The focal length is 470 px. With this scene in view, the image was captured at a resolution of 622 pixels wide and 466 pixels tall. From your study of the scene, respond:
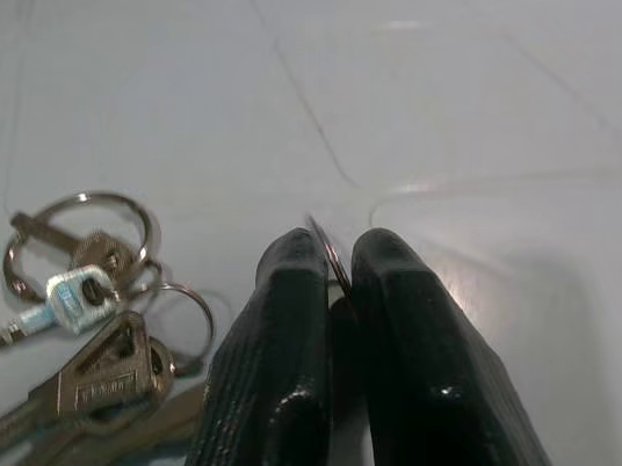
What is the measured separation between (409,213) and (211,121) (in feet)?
0.241

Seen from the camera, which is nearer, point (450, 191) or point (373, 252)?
point (373, 252)

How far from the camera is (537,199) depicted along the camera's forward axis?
14.2cm

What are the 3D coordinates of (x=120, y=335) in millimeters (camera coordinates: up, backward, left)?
(-23, -105, 43)

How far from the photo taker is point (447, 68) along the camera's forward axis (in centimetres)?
18.9

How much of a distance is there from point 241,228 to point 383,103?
0.255 feet

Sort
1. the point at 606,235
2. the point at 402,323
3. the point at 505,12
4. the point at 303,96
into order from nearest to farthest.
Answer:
the point at 402,323
the point at 606,235
the point at 303,96
the point at 505,12

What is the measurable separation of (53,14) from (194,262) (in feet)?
0.522

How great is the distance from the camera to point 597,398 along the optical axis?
10.3 centimetres

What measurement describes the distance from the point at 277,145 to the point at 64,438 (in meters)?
0.099

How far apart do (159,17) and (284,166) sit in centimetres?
11.3

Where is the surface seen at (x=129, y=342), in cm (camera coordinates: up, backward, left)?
(-2.4, -10.4, 4.1)

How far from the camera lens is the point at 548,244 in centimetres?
13.1

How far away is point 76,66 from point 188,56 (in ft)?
0.141

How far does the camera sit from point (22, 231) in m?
0.123

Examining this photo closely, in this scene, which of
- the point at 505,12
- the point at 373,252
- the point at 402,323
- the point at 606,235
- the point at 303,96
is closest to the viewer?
the point at 402,323

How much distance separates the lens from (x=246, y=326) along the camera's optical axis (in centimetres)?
7.1

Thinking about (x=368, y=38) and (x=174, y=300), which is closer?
(x=174, y=300)

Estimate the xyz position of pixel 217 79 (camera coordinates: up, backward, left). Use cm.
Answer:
(5.8, -17.5, 3.6)

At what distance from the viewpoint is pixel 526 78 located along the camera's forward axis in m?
0.187

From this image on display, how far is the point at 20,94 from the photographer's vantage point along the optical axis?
163mm

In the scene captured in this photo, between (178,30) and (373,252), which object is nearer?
(373,252)

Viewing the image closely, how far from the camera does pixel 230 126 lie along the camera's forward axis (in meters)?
0.157
